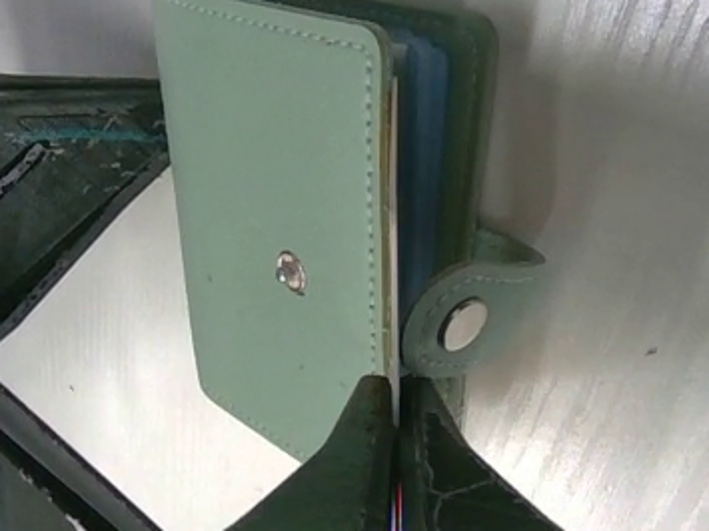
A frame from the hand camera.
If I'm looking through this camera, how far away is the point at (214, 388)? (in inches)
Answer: 8.7 inches.
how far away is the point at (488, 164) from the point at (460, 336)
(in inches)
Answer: 1.3 inches.
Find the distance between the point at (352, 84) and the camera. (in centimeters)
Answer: 14.7 centimeters.
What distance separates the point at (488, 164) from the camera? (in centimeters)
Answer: 16.7 centimeters.
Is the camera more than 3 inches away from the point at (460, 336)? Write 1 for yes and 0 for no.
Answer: 1
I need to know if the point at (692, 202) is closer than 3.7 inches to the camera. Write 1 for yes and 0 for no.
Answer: 0
